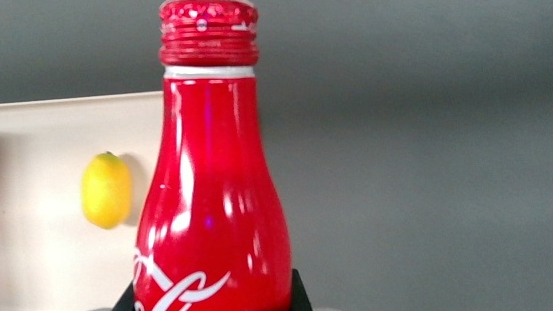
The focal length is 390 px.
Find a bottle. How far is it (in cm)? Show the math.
Pixel: (211, 277)
Opposite edges: (147, 196), (277, 196)
Apparent size = 277 - 147 = 130 px
Actual size: about 3.8 cm
Distance = focal length * actual size / apparent size = 390 * 3.8 / 130 = 11.4 cm
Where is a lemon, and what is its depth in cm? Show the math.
Pixel: (107, 189)
Opposite edges: (106, 152), (106, 228)
Apparent size = 228 - 152 = 76 px
Actual size: about 7.7 cm
Distance = focal length * actual size / apparent size = 390 * 7.7 / 76 = 39.5 cm
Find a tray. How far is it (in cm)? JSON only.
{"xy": [60, 267], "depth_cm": 45.2}
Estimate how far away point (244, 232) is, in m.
0.106
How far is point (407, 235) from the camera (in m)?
0.400
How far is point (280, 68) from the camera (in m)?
0.417
